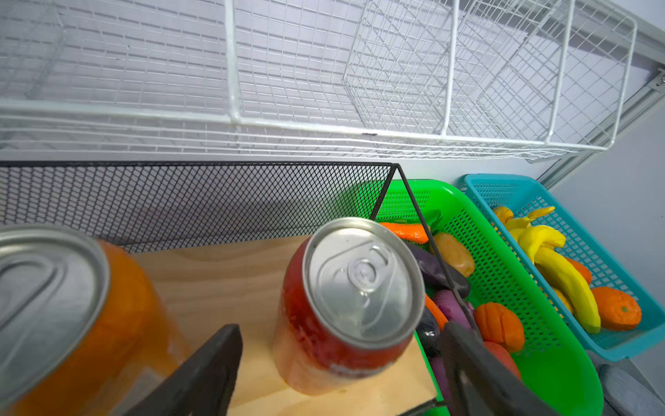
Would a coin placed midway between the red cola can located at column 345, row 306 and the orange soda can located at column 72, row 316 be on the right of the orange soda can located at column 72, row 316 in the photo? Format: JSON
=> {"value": "yes"}
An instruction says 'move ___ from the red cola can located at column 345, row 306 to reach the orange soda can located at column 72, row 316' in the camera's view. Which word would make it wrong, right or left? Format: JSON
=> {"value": "right"}
